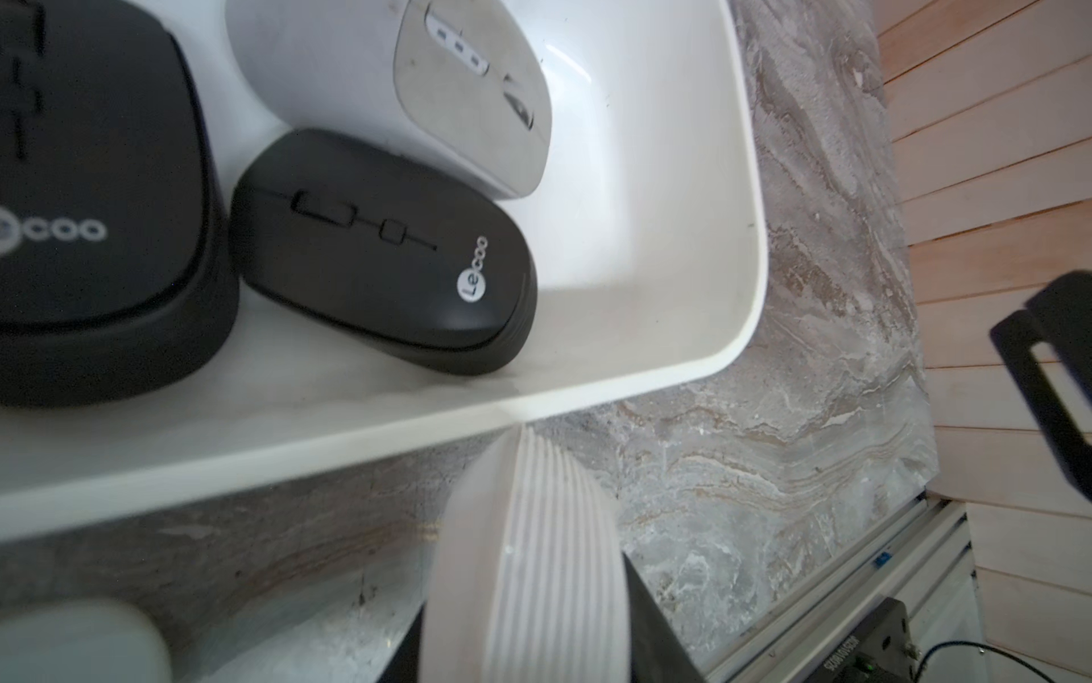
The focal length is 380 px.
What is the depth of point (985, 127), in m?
0.401
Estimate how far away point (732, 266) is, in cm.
14.5
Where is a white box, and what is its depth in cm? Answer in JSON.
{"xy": [642, 221], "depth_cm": 18.0}
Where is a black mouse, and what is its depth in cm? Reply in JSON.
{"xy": [365, 240], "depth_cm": 10.7}
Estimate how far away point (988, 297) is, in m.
0.410
